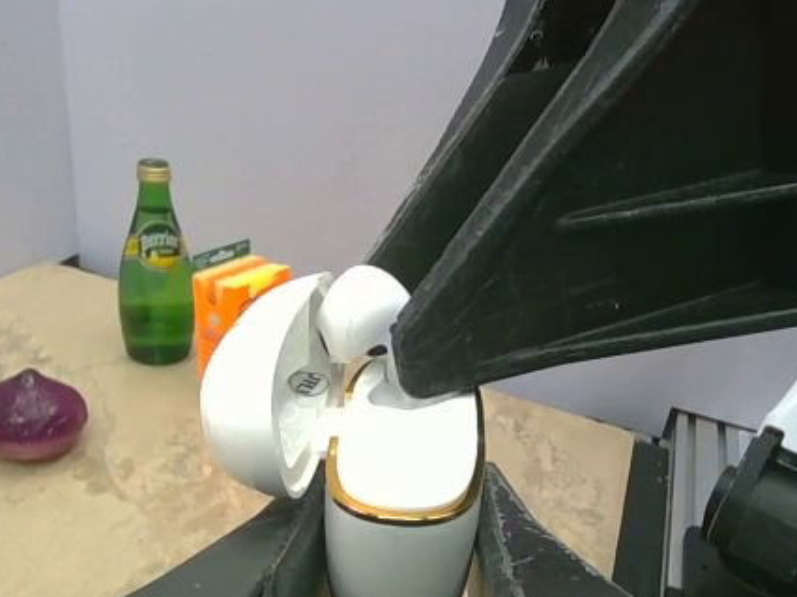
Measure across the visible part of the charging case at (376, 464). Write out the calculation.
Actual span ≈ 5.0 cm
Edges: (252, 306), (466, 577)
Span in pixels = √((466 - 252)² + (577 - 306)²) = 345 px
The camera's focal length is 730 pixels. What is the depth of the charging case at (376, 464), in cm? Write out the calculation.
Distance = focal length × actual span / span in pixels = 730 × 5.0 / 345 = 10.6 cm
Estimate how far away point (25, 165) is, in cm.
79.4
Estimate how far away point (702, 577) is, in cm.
50.2
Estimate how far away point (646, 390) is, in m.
0.756
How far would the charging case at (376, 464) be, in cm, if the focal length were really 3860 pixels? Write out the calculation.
Distance = focal length × actual span / span in pixels = 3860 × 5.0 / 345 = 55.9 cm
